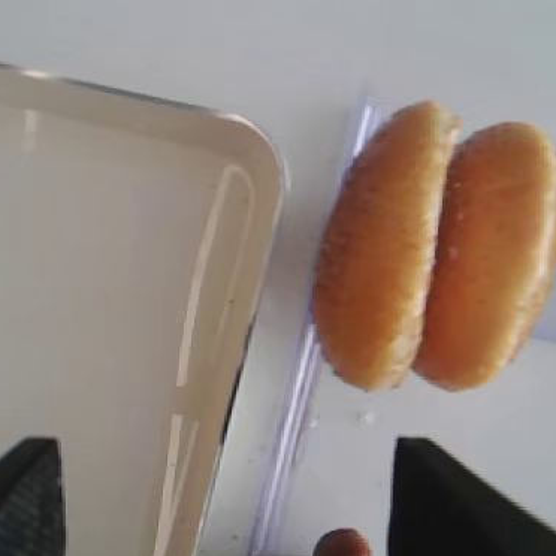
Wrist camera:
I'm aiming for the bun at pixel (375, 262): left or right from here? right
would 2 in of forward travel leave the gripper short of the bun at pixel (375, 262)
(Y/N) Y
